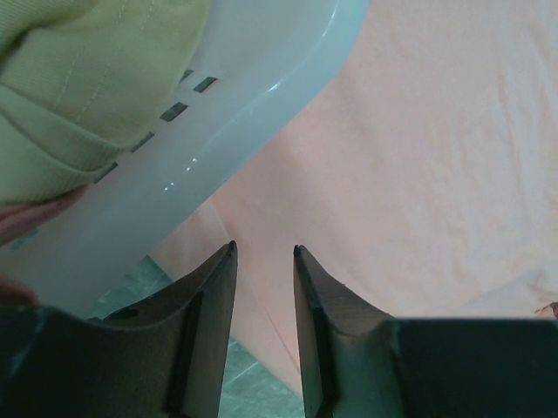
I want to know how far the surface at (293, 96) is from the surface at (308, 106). Roughly 12.8 cm
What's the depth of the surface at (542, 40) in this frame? Roughly 33.3 cm
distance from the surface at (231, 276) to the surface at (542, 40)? Roughly 39.3 cm
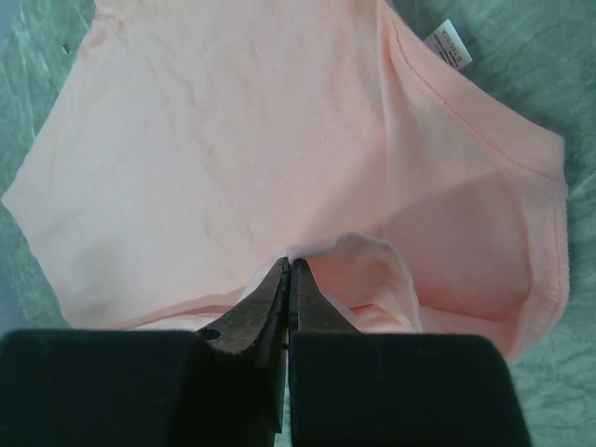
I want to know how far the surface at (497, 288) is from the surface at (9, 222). Roughly 72.6 cm
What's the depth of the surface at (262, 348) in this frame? Roughly 4.0 cm
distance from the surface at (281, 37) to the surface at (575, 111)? Roughly 17.8 cm
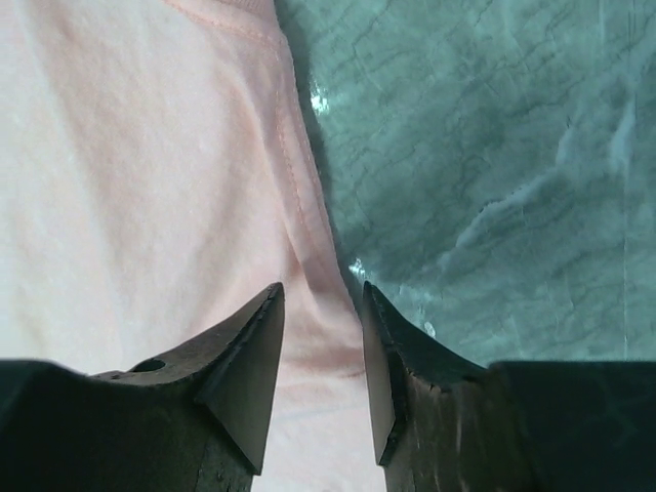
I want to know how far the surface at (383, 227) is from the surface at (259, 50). Roughly 7.4 cm
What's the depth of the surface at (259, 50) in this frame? Roughly 13.1 cm
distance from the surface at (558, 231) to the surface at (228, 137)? Roughly 12.1 cm
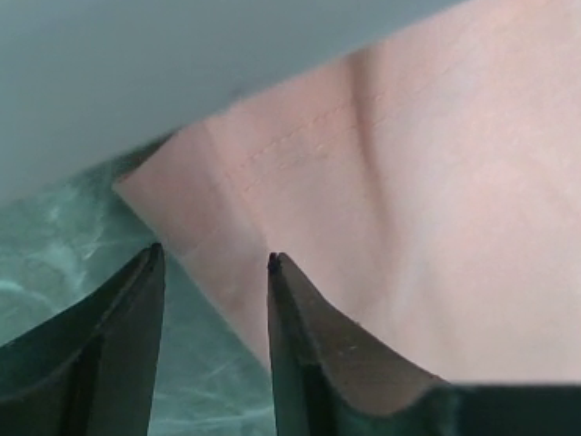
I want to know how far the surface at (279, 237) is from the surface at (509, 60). Roughly 7.9 cm
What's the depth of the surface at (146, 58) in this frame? Roughly 13.3 cm
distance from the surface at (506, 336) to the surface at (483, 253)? Roughly 3.5 cm
